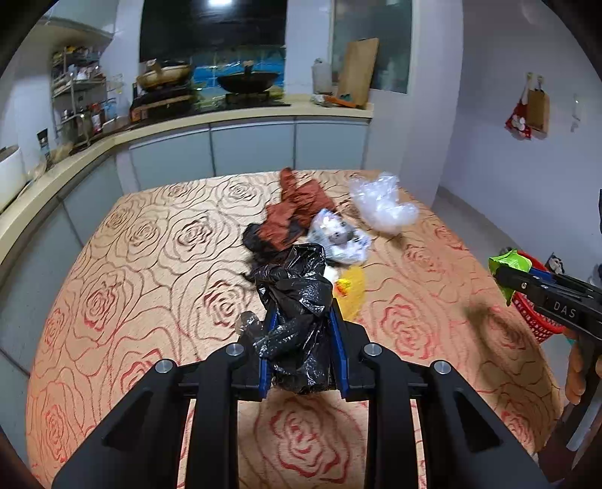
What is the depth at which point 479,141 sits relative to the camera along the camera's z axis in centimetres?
148.3

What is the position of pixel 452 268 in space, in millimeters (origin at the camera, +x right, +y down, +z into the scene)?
(212, 26, 276)

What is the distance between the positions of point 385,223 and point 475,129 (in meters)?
2.188

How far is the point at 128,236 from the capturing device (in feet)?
1.003

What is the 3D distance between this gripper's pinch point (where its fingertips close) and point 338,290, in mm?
66

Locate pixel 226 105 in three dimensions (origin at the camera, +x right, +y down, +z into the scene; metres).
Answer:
(-0.362, -0.708, 0.933)

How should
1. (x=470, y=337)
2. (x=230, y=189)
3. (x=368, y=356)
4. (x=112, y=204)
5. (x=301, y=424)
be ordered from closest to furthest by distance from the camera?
(x=368, y=356)
(x=301, y=424)
(x=470, y=337)
(x=230, y=189)
(x=112, y=204)

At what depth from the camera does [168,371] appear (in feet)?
0.199

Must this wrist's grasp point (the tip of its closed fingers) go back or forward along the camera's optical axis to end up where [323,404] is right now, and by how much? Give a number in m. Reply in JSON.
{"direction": "forward", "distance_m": 0.022}

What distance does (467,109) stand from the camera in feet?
4.779

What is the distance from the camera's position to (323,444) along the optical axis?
12.6cm

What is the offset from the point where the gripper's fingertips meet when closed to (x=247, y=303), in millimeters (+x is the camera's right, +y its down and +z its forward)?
(-54, 20, 97)

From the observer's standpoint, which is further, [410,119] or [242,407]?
[410,119]

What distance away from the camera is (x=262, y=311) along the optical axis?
0.724ft

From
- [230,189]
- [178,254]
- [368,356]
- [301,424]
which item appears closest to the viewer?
[368,356]

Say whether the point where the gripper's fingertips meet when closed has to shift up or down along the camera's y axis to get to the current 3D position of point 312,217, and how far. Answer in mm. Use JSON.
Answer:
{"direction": "up", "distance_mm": 76}

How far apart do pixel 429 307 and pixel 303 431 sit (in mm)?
185

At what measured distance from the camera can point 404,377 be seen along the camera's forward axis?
0.061 m

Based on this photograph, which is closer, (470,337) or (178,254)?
(470,337)

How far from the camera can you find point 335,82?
116.6cm

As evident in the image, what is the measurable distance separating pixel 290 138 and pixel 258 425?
1011mm

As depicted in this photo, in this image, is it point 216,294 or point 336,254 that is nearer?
point 216,294

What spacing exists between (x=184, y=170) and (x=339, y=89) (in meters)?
0.932

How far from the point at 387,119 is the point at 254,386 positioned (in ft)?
3.607

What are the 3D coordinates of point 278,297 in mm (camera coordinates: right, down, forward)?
(-11, 24, 114)

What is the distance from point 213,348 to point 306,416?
3.92 inches

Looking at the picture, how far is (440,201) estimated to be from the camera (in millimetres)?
1972
